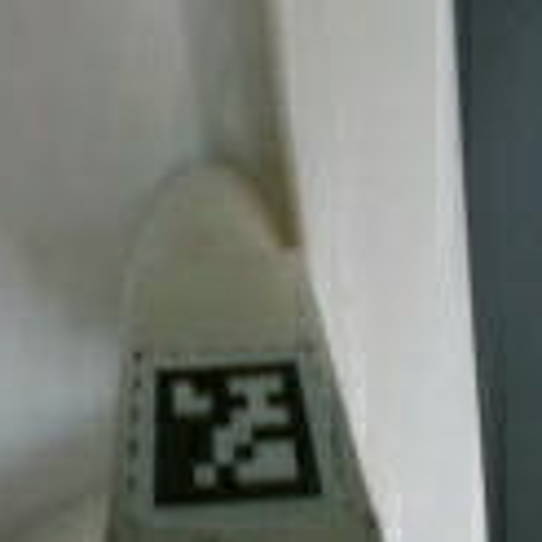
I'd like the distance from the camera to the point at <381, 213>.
Maybe 12.4 centimetres.
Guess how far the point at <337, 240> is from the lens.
About 12.4 centimetres from the camera.
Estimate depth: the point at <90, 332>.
Close to 14.8 centimetres.
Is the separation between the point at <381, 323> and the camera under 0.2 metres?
Yes
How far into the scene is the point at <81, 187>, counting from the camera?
Its depth is about 14.2 centimetres.
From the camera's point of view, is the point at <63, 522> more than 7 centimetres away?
Yes
